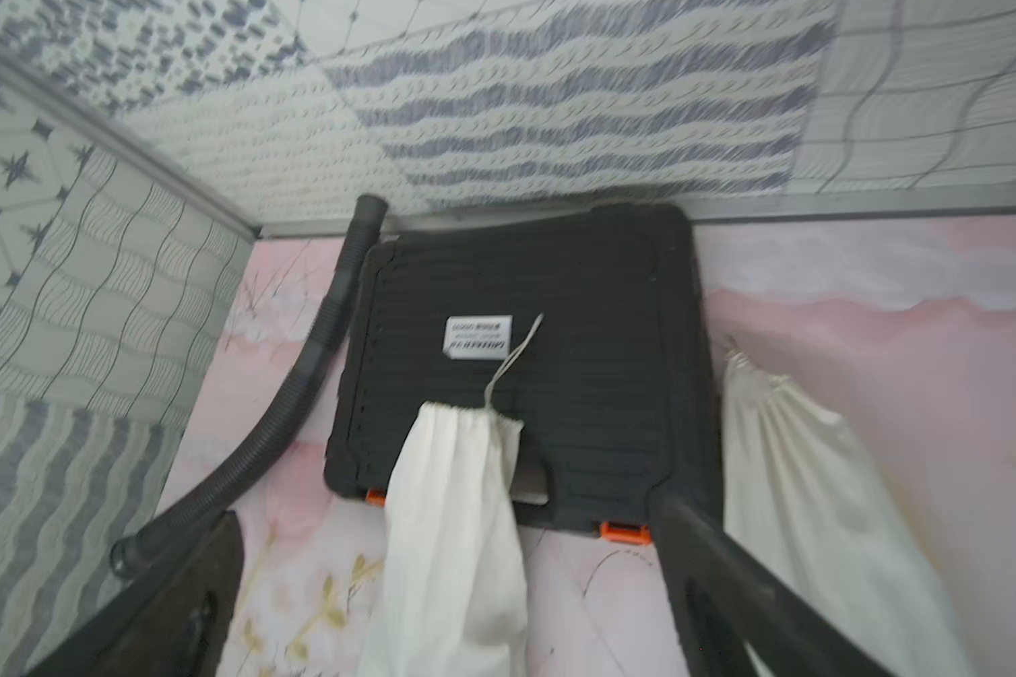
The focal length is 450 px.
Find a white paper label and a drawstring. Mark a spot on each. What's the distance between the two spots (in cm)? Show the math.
White paper label: pixel (475, 338), depth ~ 45.4 cm
Drawstring: pixel (516, 352), depth ~ 42.4 cm
Offset in the image plane ~ 3.7 cm
Depth offset = 45.4 - 42.4 = 3.0 cm
Distance = sqrt(offset in the image plane**2 + depth offset**2) = sqrt(3.7**2 + 3.0**2) = 4.8 cm
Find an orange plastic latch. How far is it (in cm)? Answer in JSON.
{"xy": [624, 534], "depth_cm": 34.9}
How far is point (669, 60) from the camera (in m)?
0.36
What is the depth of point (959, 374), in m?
0.35
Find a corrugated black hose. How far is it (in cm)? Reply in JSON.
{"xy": [283, 428], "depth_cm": 57.1}
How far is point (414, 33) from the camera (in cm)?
38.8
